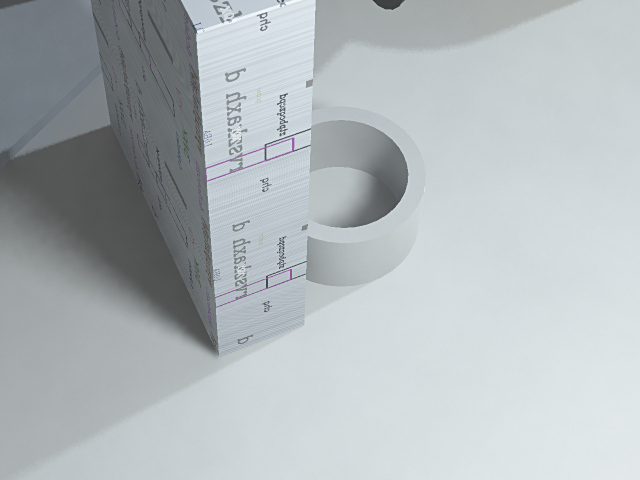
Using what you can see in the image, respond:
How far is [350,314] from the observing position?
2.741 feet

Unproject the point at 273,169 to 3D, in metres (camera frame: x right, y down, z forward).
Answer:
(-0.022, -0.034, 0.684)

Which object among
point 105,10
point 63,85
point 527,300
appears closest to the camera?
point 105,10

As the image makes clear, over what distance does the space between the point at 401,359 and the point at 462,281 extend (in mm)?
64

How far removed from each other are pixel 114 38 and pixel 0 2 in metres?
0.20

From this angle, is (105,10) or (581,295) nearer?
(105,10)

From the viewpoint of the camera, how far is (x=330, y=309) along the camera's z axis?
83.7cm

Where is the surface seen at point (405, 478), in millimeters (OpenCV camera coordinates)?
(47, 130, 782)

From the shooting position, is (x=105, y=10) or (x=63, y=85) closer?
(x=105, y=10)

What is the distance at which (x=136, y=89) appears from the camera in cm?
76.5

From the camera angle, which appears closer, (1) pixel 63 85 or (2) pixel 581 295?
(2) pixel 581 295

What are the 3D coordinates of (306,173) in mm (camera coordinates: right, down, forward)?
(-7, -32, 700)

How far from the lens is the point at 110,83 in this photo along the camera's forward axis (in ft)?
2.77

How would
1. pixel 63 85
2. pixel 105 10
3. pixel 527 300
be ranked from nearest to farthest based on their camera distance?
pixel 105 10 → pixel 527 300 → pixel 63 85

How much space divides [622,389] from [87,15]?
1.366ft

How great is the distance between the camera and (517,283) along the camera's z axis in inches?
33.45

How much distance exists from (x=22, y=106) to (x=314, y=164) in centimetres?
18.7

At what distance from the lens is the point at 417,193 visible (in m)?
0.82

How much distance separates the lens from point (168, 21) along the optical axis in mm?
623

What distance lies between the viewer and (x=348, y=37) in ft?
3.11

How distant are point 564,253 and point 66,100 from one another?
0.32 meters

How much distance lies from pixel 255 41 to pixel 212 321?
23.5cm

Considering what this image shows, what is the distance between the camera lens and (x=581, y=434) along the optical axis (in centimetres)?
79.9
